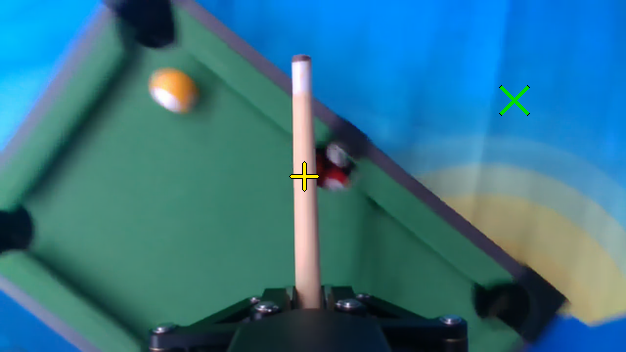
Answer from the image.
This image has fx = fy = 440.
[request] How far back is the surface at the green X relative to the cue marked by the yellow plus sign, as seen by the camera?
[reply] 0.177 meters
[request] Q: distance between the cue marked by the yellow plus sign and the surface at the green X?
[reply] 0.248 meters
